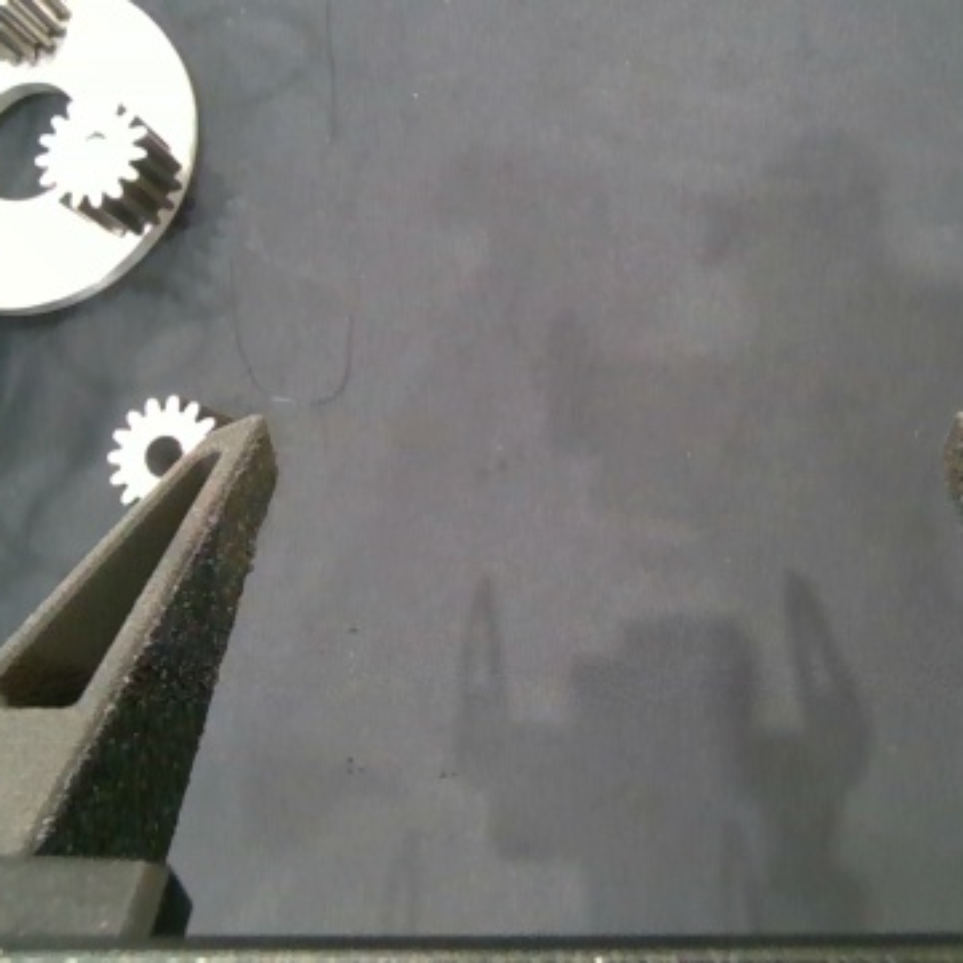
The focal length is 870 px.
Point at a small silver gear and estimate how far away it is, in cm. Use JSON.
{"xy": [169, 429], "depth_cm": 29.6}
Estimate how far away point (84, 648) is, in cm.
8.7
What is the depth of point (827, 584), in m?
0.283
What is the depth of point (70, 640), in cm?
8.6
